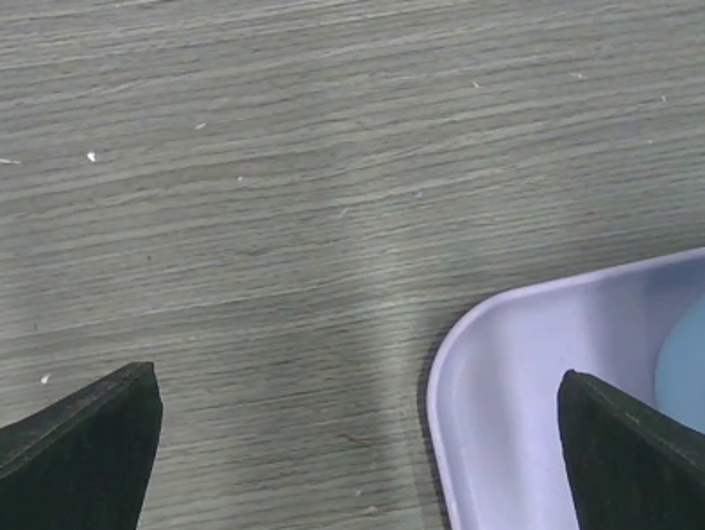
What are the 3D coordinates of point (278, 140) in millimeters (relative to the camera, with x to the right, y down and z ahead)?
(-24, -40, 232)

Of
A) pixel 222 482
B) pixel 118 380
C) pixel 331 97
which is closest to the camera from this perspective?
pixel 118 380

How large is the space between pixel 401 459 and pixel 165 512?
7.5 cm

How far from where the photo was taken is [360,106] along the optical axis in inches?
9.23

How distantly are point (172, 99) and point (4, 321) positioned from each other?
3.51 inches

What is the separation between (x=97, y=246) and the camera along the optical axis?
22.6cm

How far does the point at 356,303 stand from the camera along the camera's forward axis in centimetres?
22.4

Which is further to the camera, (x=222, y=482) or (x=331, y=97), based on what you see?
(x=331, y=97)

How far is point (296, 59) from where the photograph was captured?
0.237 meters

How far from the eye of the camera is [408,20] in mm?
240

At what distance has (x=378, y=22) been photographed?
9.43 inches

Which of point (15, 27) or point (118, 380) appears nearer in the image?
point (118, 380)

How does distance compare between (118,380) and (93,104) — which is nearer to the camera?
(118,380)

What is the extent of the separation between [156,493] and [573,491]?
0.133 metres

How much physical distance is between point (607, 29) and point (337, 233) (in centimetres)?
11.6

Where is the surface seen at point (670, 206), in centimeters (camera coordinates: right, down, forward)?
(10.5, -1.9, 23.1)

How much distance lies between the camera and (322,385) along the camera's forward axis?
220 mm

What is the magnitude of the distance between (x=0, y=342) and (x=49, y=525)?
142 millimetres

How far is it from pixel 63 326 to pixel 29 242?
3.0cm

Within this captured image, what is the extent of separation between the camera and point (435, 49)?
238 mm

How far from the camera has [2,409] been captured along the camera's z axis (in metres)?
0.217

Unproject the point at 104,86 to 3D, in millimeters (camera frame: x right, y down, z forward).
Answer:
(-81, -58, 234)

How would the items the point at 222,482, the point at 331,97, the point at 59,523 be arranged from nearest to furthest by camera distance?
the point at 59,523, the point at 222,482, the point at 331,97
